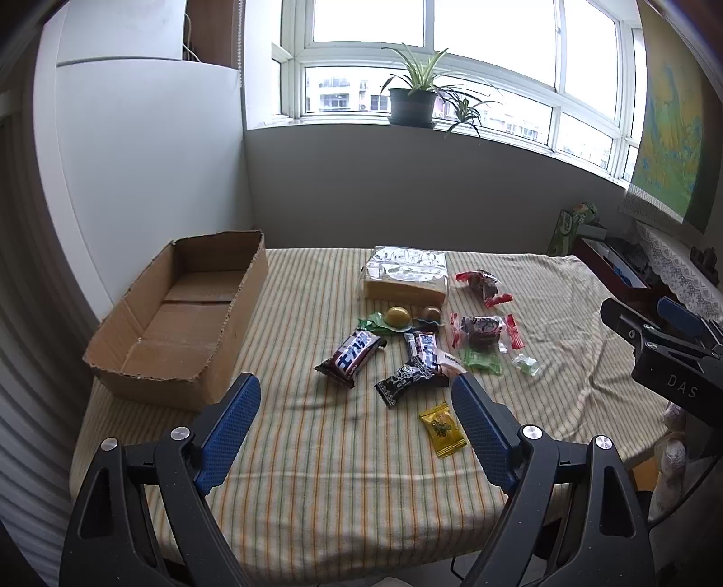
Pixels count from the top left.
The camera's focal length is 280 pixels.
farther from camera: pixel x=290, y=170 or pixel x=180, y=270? Pixel x=290, y=170.
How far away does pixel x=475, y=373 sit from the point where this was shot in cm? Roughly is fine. Approx. 26 centimetres.
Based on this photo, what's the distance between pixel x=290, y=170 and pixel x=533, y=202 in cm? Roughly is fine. Approx. 82 centimetres.
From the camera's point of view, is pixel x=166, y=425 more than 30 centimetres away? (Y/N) N.
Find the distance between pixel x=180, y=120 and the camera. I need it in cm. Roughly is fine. Approx. 36 centimetres.
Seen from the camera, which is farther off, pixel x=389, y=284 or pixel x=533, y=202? Pixel x=533, y=202.
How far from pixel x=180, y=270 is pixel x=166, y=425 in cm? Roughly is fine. Approx. 27 centimetres.
